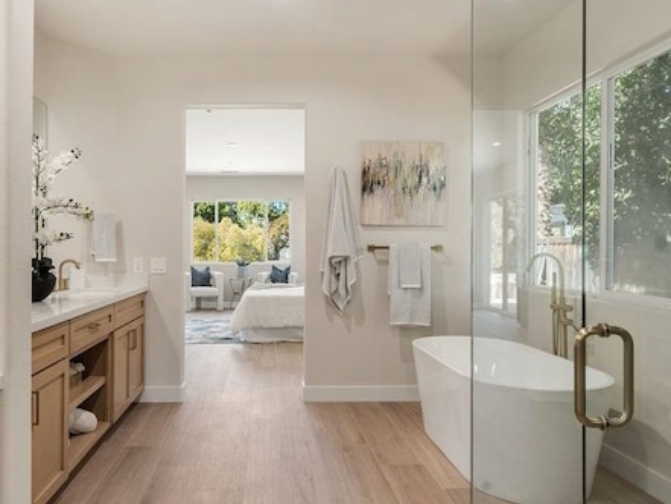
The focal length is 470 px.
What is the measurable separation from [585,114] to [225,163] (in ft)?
24.5

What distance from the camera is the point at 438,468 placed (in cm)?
264

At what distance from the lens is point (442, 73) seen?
153 inches

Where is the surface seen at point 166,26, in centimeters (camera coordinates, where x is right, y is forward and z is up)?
(-117, 311, 156)

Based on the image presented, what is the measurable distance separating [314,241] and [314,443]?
5.01 feet

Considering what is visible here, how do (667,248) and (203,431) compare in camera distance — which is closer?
(667,248)

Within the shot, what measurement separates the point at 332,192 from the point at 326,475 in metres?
2.05

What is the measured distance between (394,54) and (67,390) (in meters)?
3.30

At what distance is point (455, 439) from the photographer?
2.70m

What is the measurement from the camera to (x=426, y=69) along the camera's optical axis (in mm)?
3869

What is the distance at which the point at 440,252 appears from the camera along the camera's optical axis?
12.8 ft

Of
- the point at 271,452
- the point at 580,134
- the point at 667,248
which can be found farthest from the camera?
the point at 271,452

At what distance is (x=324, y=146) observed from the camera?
3.74 m

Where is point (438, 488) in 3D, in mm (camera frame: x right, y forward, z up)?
(506, 2418, -1187)

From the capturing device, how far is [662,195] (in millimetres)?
1945

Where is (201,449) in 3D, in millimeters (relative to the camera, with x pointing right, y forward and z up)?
(-796, 2660, -1169)

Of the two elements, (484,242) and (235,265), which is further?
(235,265)

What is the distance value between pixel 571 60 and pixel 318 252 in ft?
7.76

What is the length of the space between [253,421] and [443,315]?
5.67ft

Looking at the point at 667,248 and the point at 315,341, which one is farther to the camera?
the point at 315,341

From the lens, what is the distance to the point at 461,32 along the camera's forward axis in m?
3.49

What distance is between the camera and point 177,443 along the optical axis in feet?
8.95

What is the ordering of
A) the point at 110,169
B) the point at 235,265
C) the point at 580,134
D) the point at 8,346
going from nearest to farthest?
the point at 8,346, the point at 580,134, the point at 110,169, the point at 235,265
